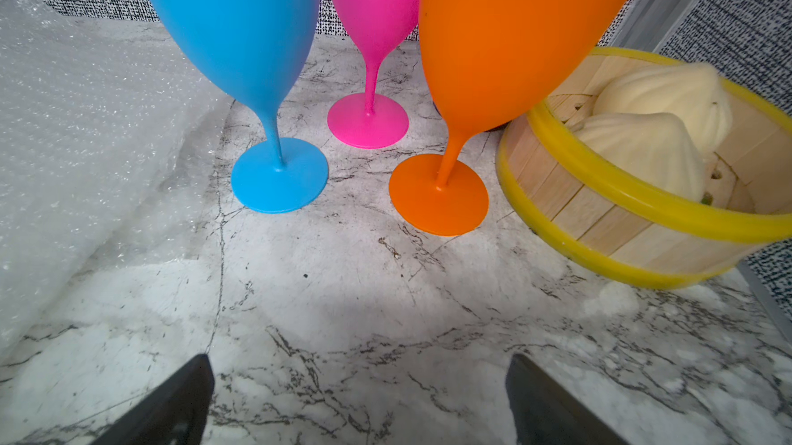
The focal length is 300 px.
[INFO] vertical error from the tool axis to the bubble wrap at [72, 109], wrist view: 38 mm up
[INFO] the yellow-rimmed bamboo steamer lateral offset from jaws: 157 mm right
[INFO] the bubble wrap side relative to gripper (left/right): left
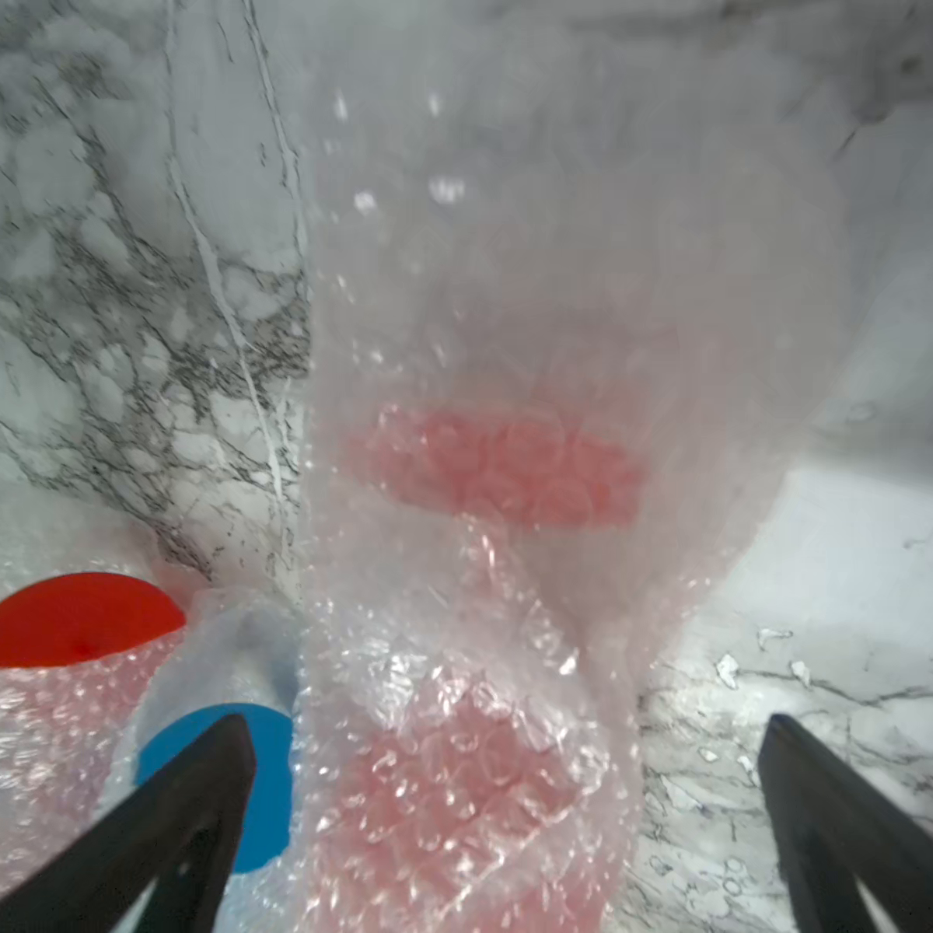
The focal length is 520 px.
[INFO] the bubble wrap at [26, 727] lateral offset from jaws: 177 mm left
